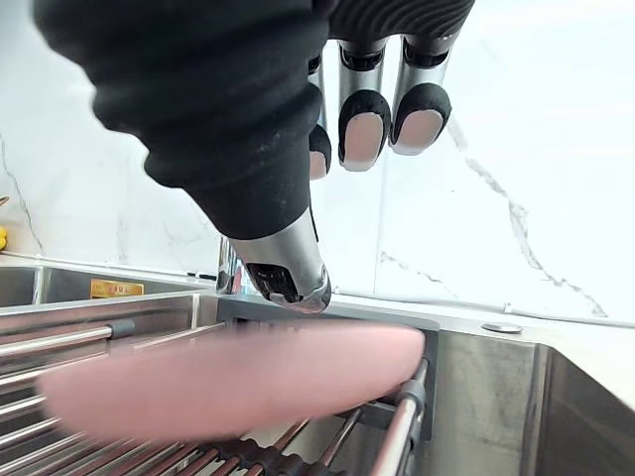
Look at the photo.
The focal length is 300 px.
Is point (350, 357) in excess of 0.25 metres from the lens?
A: No B: Yes
Answer: A
If I'm looking through this camera, how far away is point (575, 57)?
A: 0.414 metres B: 0.220 metres C: 0.779 metres
Answer: A
Order the cup at (228, 382) and point (420, 30) by distance to the camera: which is closest?
A: the cup at (228, 382) B: point (420, 30)
Answer: B
What's the camera's distance to point (473, 278)?
A: 0.398 metres B: 0.208 metres C: 0.109 metres D: 0.057 metres
Answer: A
In this picture, how far from the camera is point (612, 312)?
A: 0.726 metres B: 0.151 metres C: 0.331 metres D: 1.592 metres
Answer: C
Give the depth of point (99, 142) relative to the camera.
A: 0.690 metres B: 0.370 metres C: 2.403 metres D: 1.288 metres
Answer: A
